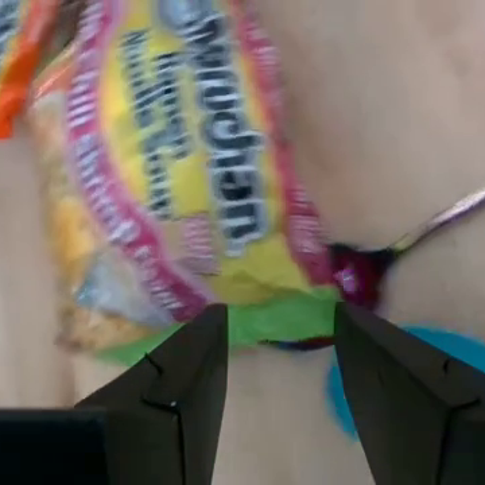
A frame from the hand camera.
[request] Gripper aimed at the packet located at (186,231), within 2 cm? Answer yes or no.
[reply] No
